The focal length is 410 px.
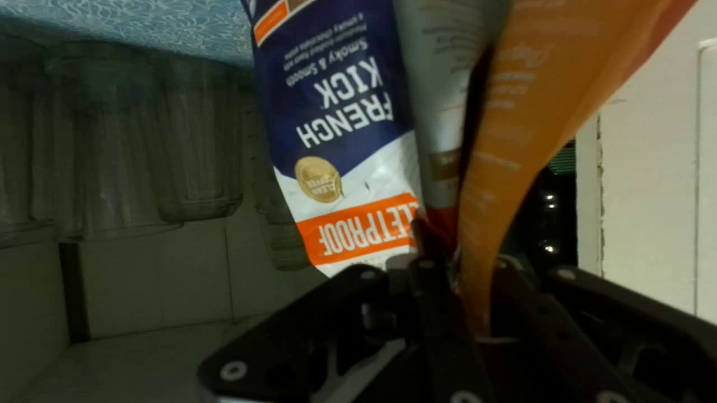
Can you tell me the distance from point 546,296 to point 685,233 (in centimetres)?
17.7

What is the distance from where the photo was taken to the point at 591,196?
0.253 metres

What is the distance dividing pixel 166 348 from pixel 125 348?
49 mm

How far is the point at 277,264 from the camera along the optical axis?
18.84 inches

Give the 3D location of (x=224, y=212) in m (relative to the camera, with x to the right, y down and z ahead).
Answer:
(-0.122, 0.008, 0.368)

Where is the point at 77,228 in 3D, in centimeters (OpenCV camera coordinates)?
(-20.1, 1.8, 29.3)

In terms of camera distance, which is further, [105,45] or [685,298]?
[105,45]

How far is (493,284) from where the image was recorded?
4.58 inches

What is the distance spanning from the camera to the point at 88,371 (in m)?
0.411

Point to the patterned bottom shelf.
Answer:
[145,27]

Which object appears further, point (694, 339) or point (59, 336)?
point (59, 336)

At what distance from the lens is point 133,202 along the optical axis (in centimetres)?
30.5

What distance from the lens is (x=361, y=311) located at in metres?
0.113

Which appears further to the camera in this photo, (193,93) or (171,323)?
(171,323)

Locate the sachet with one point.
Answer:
(517, 112)

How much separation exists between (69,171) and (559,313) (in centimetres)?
32.4

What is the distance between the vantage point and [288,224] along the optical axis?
461 millimetres

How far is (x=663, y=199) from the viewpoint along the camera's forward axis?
226 mm
